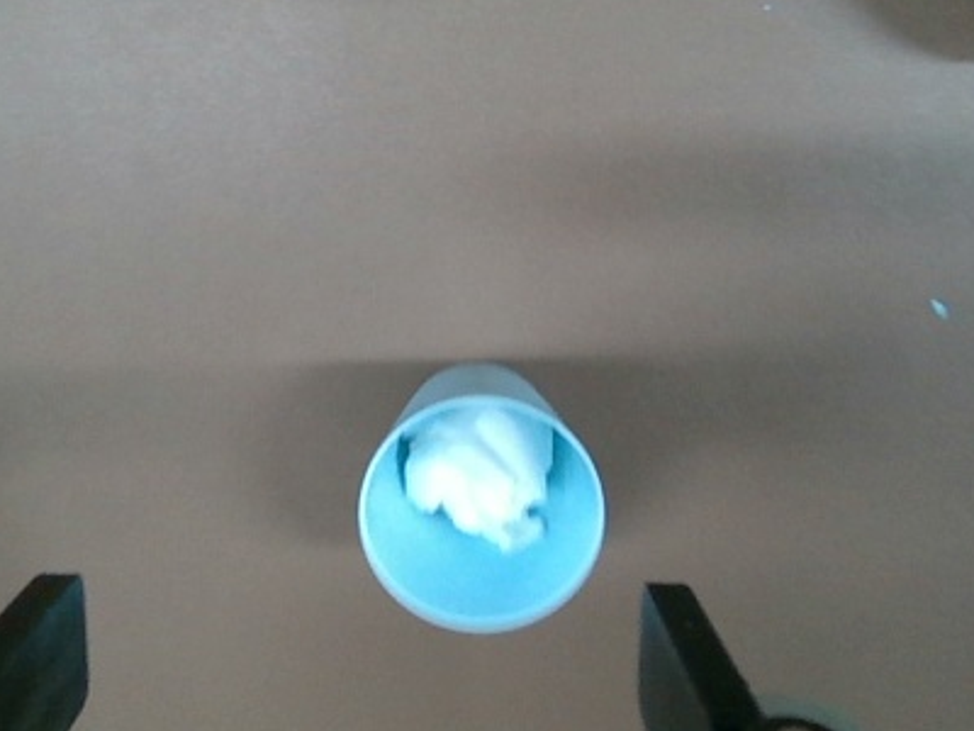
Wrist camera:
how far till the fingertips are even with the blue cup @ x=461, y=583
15.6 centimeters
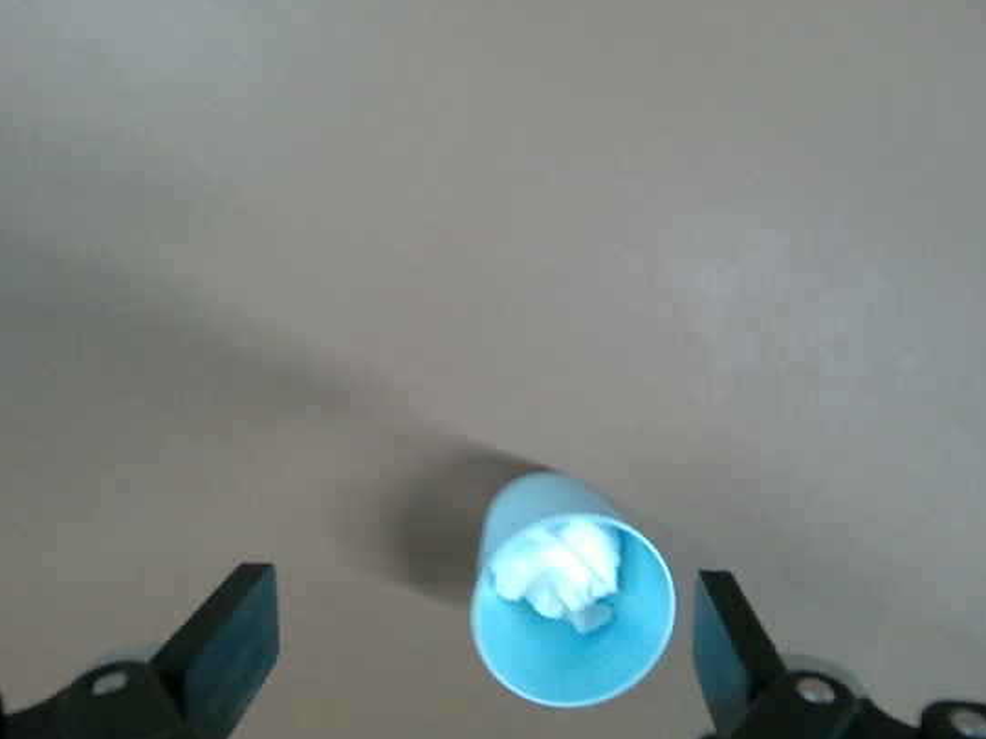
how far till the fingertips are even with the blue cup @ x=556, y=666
10.3 centimeters
